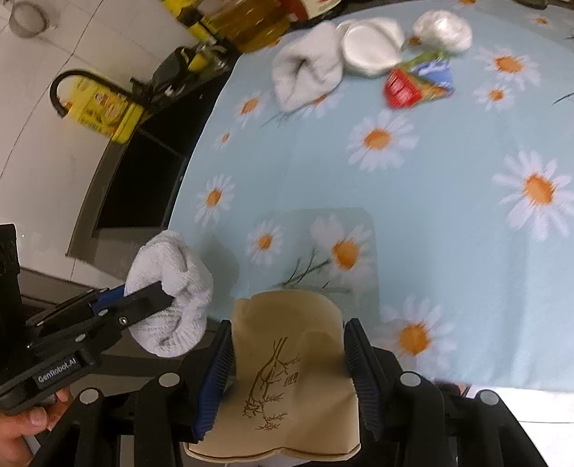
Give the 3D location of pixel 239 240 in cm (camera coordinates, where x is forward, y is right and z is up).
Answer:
(25.6, -4.3, -0.6)

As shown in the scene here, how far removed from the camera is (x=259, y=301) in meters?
0.10

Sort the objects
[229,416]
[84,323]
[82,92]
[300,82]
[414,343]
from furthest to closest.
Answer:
[82,92] > [300,82] > [414,343] > [84,323] > [229,416]

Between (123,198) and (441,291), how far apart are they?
72.3cm

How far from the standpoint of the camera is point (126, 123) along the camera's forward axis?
2.060ft

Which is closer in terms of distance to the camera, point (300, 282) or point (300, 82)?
point (300, 282)

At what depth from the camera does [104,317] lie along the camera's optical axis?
13.0 centimetres

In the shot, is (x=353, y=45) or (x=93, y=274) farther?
(x=93, y=274)

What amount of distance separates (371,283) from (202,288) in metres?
0.11

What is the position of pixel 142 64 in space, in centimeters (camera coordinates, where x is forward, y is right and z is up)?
(57.1, -38.1, 46.2)

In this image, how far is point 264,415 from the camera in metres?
0.09

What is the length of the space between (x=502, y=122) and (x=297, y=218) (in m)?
0.19

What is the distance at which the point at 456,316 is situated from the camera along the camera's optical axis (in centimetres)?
13.6

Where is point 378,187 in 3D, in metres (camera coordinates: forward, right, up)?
(0.195, 0.066, 0.034)

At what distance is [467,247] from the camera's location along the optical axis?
146mm

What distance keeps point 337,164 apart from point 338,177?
1.3 cm

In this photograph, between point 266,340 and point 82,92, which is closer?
point 266,340

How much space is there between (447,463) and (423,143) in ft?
0.66

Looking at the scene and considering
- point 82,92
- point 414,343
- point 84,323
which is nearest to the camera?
point 84,323

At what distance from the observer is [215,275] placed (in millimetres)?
259

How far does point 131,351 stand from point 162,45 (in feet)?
2.92

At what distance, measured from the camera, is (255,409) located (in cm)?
8.9

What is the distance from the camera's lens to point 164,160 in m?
0.72
